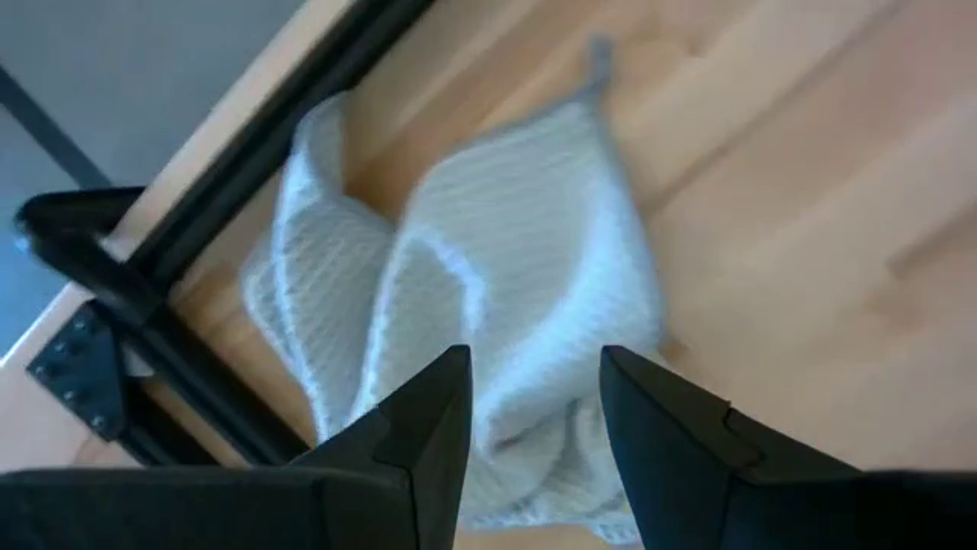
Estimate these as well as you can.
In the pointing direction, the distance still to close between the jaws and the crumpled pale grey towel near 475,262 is 112 mm.
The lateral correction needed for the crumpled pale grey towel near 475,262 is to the left.
